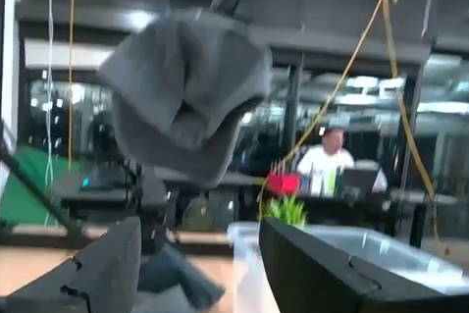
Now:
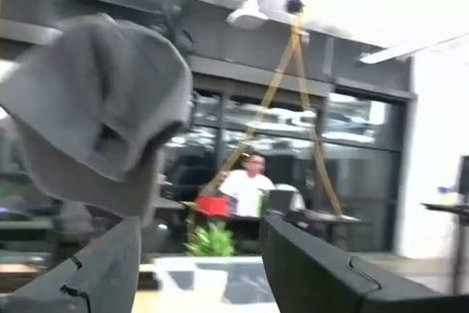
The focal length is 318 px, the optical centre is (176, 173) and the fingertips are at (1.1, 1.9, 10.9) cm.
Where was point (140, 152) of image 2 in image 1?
[218, 124]
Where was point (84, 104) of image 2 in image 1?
[170, 84]
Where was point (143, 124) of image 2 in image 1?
[223, 101]
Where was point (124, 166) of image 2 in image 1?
[202, 136]
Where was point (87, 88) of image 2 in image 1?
[173, 71]
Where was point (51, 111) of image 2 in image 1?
[143, 90]
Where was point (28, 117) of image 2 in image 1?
[126, 94]
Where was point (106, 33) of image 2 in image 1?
[193, 27]
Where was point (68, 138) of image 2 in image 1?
[154, 113]
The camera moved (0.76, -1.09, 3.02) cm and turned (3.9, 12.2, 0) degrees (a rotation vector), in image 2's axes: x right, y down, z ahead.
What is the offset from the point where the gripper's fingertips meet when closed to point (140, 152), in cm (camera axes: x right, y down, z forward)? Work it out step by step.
Match in image 1: (218, 124)
Lens distortion: small
Without the rotation = (218, 124) rotated by (-3.9, -12.2, 0) degrees = (150, 146)
Parallax in x = 150 - 140 = 10 px
Pixels from centre = 150 - 176 = -26 px
Depth = (focal length * move right - pixels from centre * move ahead) / parallax = (318 * 0.76 - (-26) * 3.02) / 10 = (241.68 - (-78.52)) / 10 = 320.2 / 10 = 32.0 cm
Right of the camera = (x - centre x) * depth / focal length = (140 - 176) * 32.0 / 318 = -3.6 cm
Down from the camera = (y - centre y) * depth / focal length = (152 - 173) * 32.0 / 318 = -2.1 cm
From the fingertips = (right, down, depth) - fingertips = (-3.6, -2.1, 32.0) - (1.1, 1.9, 10.9) = (-4.7, -4.0, 21.1) cm
Between the fingers? no
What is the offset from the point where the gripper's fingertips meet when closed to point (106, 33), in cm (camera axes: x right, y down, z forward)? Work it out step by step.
Match in image 1: (193, 27)
Lens distortion: too large to triangulate
Depth: about 31.0 cm
Right of the camera: about -6.9 cm
Down from the camera: about -13.8 cm
From the fingertips = (right, down, depth) - fingertips = (-6.9, -13.8, 31.0) - (1.1, 1.9, 10.9) = (-8.0, -15.7, 20.1) cm
Between the fingers? no
